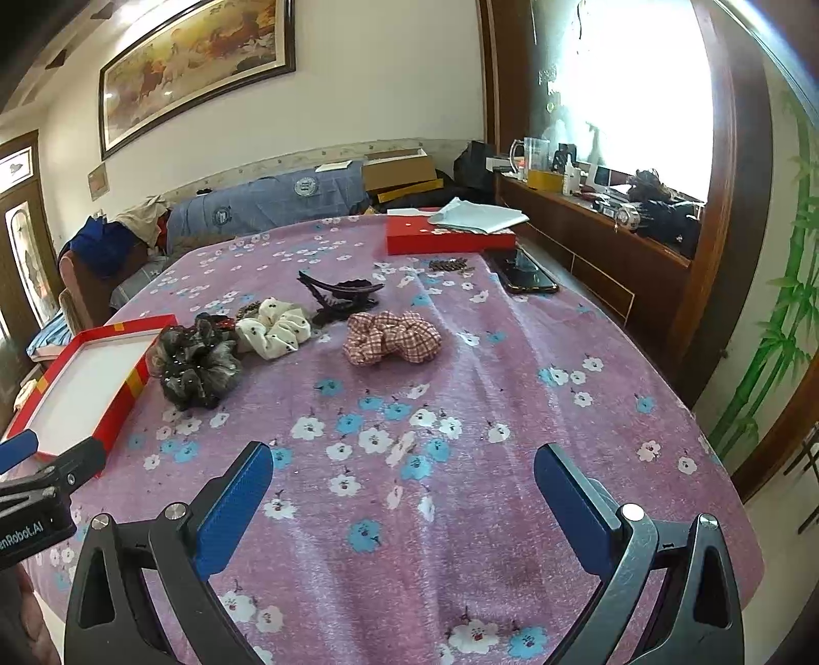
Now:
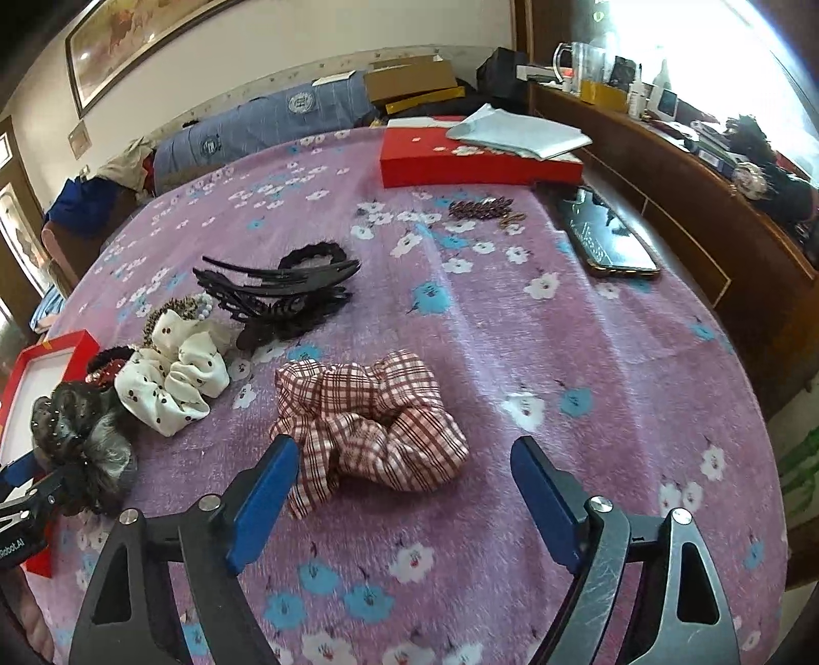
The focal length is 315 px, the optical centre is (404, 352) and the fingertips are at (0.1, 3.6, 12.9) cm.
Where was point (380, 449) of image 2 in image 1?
[404, 333]
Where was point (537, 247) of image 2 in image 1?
[479, 281]
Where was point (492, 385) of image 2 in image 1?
[452, 328]
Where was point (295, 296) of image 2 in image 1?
[351, 295]
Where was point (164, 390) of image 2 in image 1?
[272, 332]
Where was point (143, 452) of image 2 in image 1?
[244, 370]
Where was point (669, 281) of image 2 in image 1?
[564, 291]
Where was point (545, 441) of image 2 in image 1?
[480, 349]
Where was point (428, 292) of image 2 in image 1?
[419, 297]
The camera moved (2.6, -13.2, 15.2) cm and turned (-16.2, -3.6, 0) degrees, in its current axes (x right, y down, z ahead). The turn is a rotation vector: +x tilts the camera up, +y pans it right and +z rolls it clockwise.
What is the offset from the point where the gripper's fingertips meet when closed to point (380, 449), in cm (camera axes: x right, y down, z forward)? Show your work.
In image 1: (404, 333)
Lens distortion: small
With the camera's turn undone = (404, 333) rotated by (16.2, 3.6, 0) degrees = (425, 239)
Parallax in y = 239 - 449 = -210 px
Pixels from centre = 239 - 352 = -113 px
Depth = (focal length × move down - pixels from centre × move ahead) / parallax = (315 × (-13.2) - (-113) × 15.2) / (-210) = (-4158 - (-1717.6)) / (-210) = -2440.4 / (-210) = 11.6 cm
Right of the camera = (x - centre x) × depth / focal length = (380 - 404) × 11.6 / 315 = -0.9 cm
Down from the camera = (y - centre y) × depth / focal length = (449 - 352) × 11.6 / 315 = 3.6 cm
From the fingertips = (right, down, depth) - fingertips = (-0.9, 3.6, 11.6) - (0.1, 3.6, 12.9) = (-1.0, 0.0, -1.3) cm
Would closing now pinch that exact spot? yes
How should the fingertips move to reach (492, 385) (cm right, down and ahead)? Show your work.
In image 1: (452, 328)
Lens distortion: small
With the camera's turn undone = (452, 328) rotated by (16.2, 3.6, 0) degrees = (476, 233)
Parallax in y = 233 - 385 = -152 px
Pixels from centre = 233 - 352 = -119 px
Depth = (focal length × move down - pixels from centre × move ahead) / parallax = (315 × (-13.2) - (-119) × 15.2) / (-152) = (-4158 - (-1808.8)) / (-152) = -2349.2 / (-152) = 15.5 cm
Right of the camera ≈ 4.5 cm
Down from the camera ≈ 1.7 cm
From the fingertips = (right, down, depth) - fingertips = (4.5, 1.7, 15.5) - (0.1, 3.6, 12.9) = (4.4, -1.9, 2.6) cm
Would closing now pinch that exact spot? no
